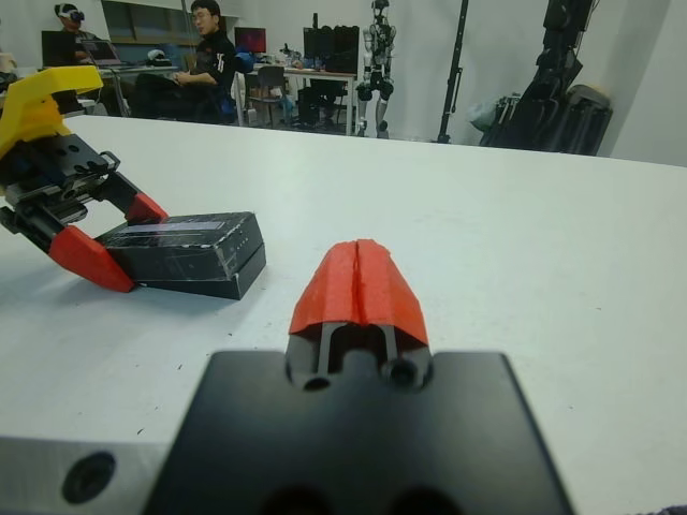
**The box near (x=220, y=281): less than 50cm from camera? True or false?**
true

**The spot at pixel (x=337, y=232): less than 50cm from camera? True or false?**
true

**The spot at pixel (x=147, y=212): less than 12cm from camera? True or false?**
false

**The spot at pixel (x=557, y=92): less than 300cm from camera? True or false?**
true

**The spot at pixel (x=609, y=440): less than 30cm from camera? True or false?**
true

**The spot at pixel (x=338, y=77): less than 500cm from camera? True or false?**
true

